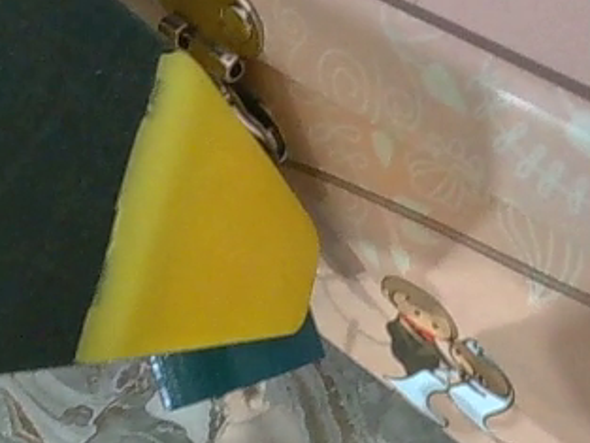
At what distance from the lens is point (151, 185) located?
0.276 ft

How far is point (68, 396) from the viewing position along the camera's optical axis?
0.215 metres

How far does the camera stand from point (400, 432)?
0.197m

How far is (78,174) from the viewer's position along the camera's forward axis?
78 mm

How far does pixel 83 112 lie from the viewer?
78mm

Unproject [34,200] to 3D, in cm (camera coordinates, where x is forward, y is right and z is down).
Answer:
(7.5, -2.7, -0.2)

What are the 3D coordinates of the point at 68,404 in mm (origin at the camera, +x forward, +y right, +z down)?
(214, -69, 55)

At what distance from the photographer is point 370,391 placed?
203 millimetres

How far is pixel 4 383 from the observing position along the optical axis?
0.723 feet

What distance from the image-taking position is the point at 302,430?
0.659ft

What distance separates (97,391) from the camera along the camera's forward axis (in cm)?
21.5
